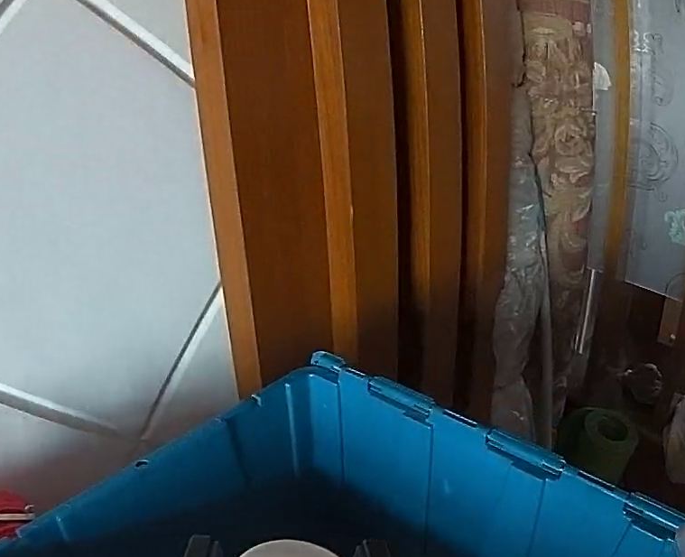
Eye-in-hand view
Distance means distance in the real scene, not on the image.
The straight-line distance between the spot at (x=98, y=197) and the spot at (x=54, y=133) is 9.2 centimeters.
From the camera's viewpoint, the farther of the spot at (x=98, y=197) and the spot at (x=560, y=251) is the spot at (x=560, y=251).
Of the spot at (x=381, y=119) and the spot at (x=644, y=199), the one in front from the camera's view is the spot at (x=381, y=119).
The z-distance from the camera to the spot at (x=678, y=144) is 108.5 centimeters.
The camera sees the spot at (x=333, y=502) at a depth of 53.5 centimeters.
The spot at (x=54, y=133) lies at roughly 52.7 centimeters from the camera.
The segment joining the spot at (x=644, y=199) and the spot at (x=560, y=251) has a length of 33.7 centimeters.
